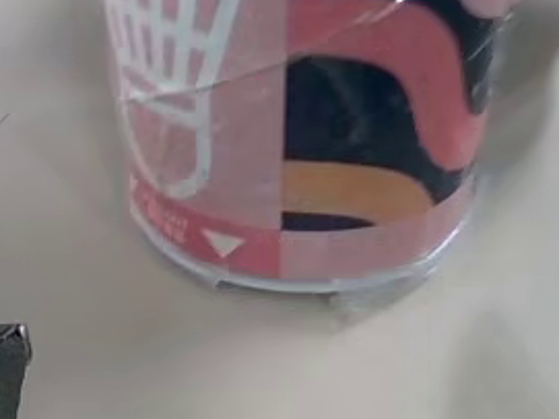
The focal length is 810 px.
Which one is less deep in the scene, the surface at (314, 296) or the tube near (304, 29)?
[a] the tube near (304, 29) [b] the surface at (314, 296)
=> a
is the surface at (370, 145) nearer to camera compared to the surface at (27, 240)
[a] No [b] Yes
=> b
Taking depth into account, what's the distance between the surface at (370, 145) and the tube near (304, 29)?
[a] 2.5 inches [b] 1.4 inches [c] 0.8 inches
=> c
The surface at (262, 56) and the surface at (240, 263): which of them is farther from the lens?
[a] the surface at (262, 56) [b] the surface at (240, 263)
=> b
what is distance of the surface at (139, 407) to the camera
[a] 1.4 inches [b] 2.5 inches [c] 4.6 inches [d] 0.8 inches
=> c
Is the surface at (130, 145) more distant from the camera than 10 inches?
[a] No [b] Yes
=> a
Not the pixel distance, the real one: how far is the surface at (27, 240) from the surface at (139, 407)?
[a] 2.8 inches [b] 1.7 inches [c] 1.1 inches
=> b
